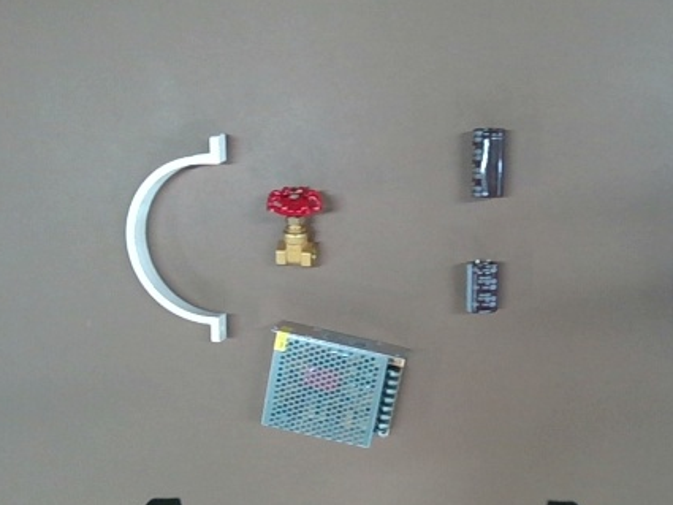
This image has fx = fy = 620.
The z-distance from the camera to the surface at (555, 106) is 56 centimetres.
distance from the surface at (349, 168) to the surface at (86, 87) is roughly 26 centimetres
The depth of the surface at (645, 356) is 57 centimetres.
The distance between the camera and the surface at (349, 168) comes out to 60 centimetres.
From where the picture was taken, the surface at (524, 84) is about 56 centimetres away.
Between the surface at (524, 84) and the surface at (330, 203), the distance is 21 centimetres.
